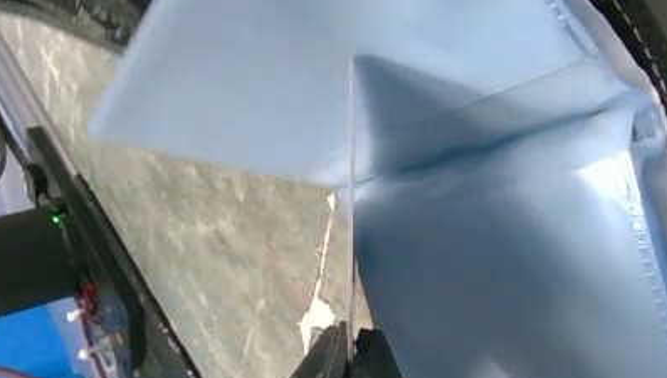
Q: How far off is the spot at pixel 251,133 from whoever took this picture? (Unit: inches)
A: It's about 6.0 in away.
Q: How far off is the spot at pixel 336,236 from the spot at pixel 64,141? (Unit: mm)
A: Approximately 341 mm.
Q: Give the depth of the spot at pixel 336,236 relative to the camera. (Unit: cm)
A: 20.9 cm or so.
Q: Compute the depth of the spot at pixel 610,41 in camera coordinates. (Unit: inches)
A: The camera is 4.1 in from the spot at pixel 610,41.
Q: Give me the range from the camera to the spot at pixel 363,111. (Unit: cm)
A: About 14.0 cm from the camera.
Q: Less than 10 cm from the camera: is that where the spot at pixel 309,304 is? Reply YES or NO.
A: NO
